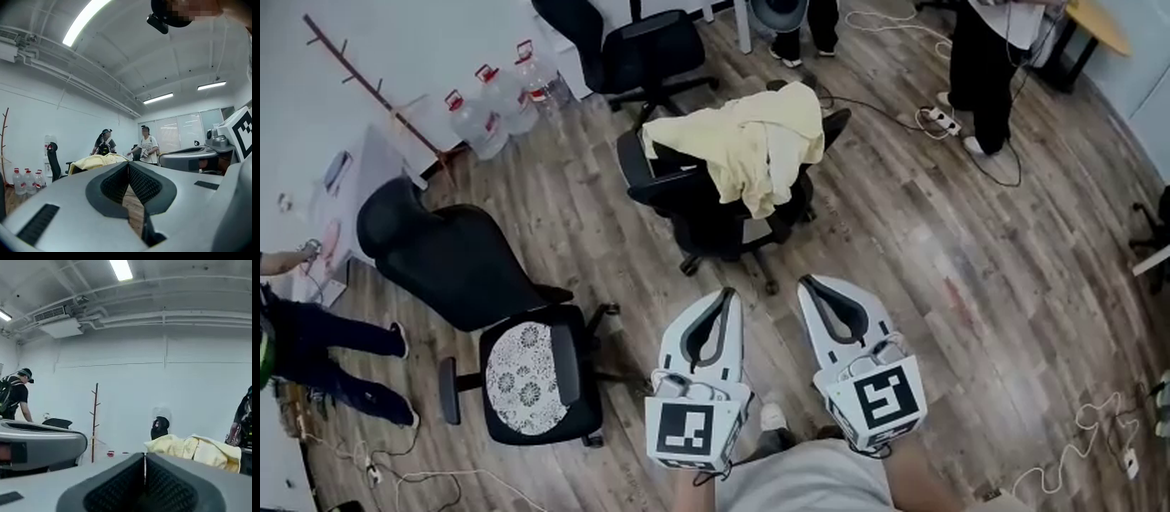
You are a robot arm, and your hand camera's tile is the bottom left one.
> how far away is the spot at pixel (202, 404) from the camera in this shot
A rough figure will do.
approx. 7 ft
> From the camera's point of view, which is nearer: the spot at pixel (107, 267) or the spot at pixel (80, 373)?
the spot at pixel (107, 267)
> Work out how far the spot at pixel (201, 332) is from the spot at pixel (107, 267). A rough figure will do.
approx. 7 ft
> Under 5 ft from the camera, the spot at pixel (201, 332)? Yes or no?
no
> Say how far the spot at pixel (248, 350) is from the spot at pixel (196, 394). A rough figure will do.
approx. 4 ft
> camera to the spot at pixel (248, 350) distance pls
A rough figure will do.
approx. 6 ft
